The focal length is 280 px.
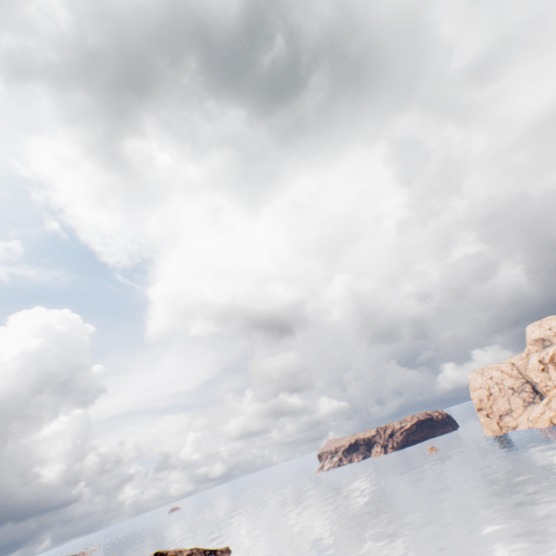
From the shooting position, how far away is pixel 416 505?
250 feet

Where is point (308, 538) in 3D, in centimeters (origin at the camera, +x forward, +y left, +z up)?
(7888, -875, -7382)

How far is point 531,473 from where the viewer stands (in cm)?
7100

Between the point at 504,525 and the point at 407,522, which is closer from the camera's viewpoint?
the point at 504,525

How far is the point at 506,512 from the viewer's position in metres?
56.2

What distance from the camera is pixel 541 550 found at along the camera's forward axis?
138 ft

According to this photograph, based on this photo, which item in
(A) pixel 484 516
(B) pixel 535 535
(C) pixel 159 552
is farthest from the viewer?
(C) pixel 159 552

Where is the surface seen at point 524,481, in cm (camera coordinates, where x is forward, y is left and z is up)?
(6781, -6008, -4969)

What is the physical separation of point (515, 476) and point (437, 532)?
107 ft

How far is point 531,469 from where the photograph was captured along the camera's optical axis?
73.8 meters

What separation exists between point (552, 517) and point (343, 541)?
44177mm

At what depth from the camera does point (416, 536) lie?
59.1 metres

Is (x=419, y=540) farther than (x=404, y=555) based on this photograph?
Yes

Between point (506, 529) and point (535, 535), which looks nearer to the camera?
point (535, 535)

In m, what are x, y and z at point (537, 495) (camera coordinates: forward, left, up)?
(58.91, -54.95, -46.11)

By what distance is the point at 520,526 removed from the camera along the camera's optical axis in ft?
163

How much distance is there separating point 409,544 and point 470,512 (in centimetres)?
1668

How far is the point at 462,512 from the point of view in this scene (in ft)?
205

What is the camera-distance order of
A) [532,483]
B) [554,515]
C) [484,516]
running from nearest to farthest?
[554,515]
[484,516]
[532,483]

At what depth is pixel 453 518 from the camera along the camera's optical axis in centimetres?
6169

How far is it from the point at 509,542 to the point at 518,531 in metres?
4.16

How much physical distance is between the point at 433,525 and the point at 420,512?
10639 millimetres

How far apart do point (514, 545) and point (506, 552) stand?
8.48 ft
